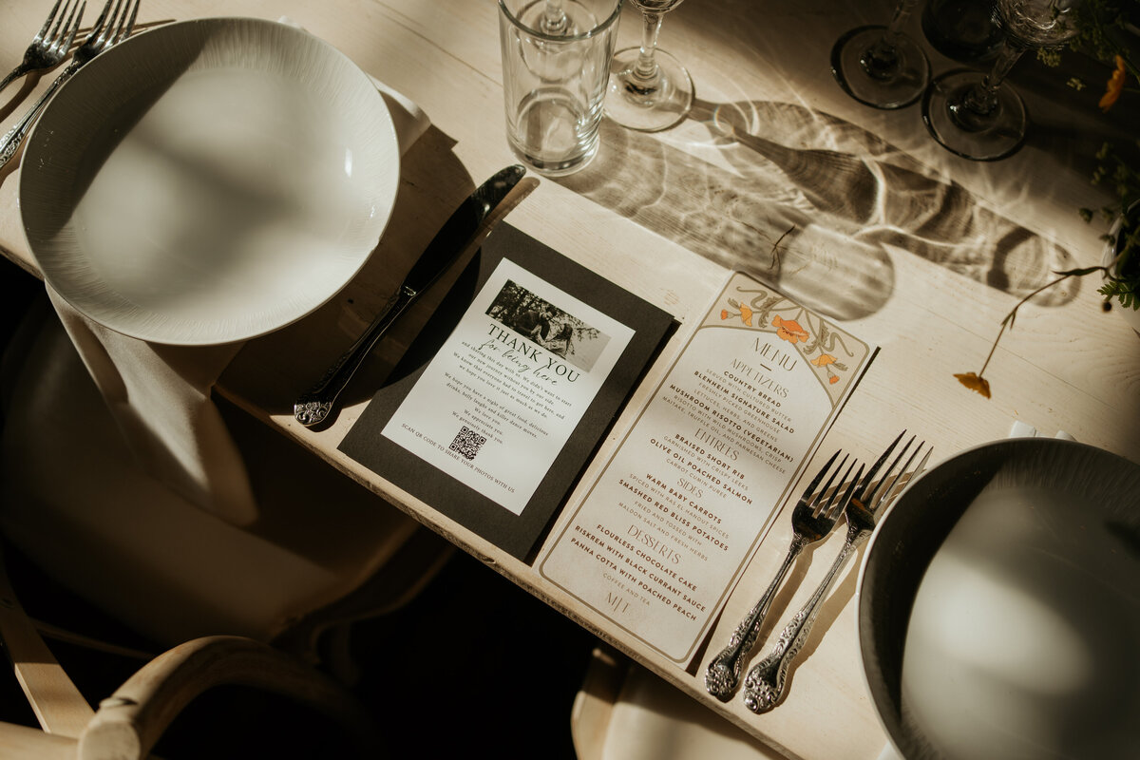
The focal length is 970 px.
- What length does the silver knife at pixel [411, 290] have?
- Roughly 22 cm
- Judging by the image, how wide do you think the menu card at pixel [706, 467] is?
- Roughly 10 cm
- How wide should I open the fingers to get around the white ceramic bowl at pixel [207, 179]?
- Roughly 24 cm
- What is the longest measurement of the menu card at pixel [706, 467]?
- Roughly 23 cm
- Measure longest side of the silver fork at pixel [804, 620].
- Roughly 19 cm
- need width of the black paper backing card at pixel [581, 435]
- Roughly 13 cm
